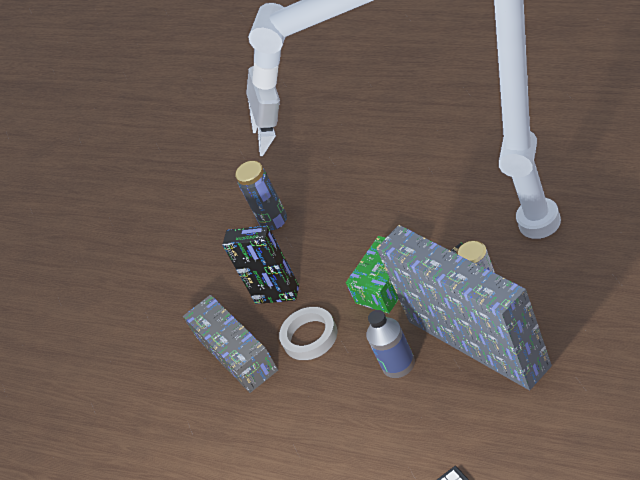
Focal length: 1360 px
**Question:** What depth does the camera see the bottle near (389, 345) at in meters?
**Answer:** 2.33 m

**Question:** Which of point (256, 401) and point (204, 175) is at the greater distance from the camera?
**Answer:** point (204, 175)

**Question:** Find the depth of the jar near (261, 195). Answer in meters.
**Answer:** 2.68 m

